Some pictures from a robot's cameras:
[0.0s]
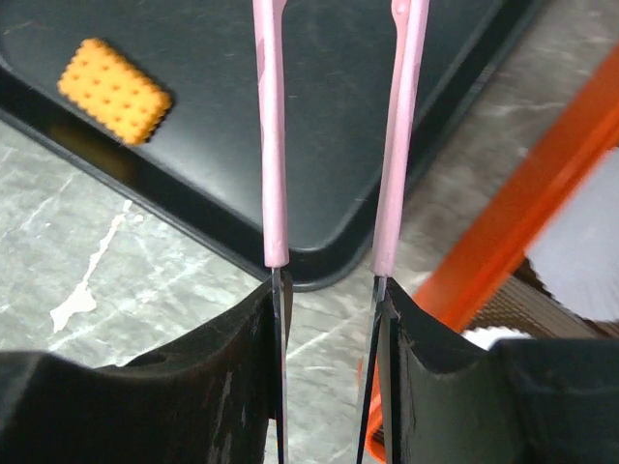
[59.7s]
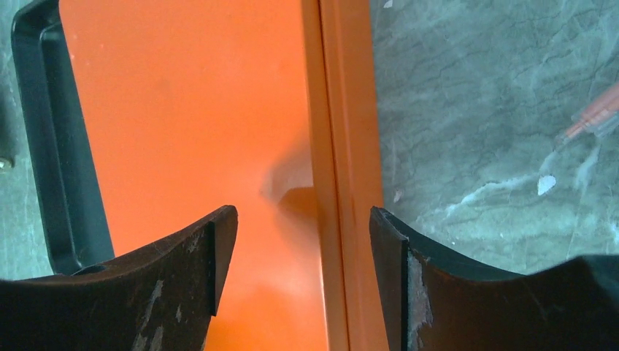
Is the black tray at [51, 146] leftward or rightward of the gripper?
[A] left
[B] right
A
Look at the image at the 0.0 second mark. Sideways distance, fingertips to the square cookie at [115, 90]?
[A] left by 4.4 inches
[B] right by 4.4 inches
A
